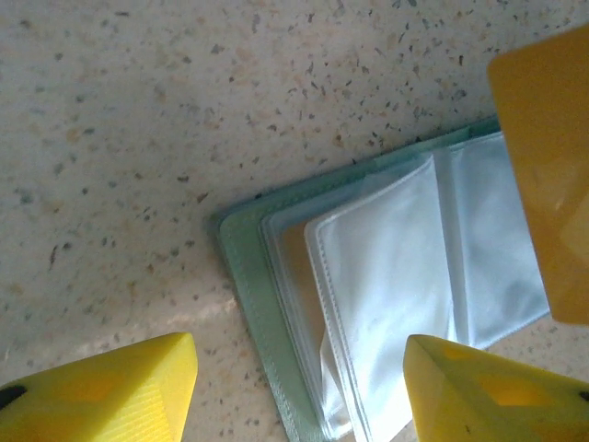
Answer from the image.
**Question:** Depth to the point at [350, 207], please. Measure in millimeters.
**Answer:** 102 mm

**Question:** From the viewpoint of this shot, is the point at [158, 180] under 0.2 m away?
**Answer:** Yes

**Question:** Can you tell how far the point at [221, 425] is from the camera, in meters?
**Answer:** 0.130 m

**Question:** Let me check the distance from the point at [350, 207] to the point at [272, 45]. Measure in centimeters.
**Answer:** 5.3 cm

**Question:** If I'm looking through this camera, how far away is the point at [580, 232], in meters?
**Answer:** 0.090 m

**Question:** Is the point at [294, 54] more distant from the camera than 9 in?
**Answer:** No

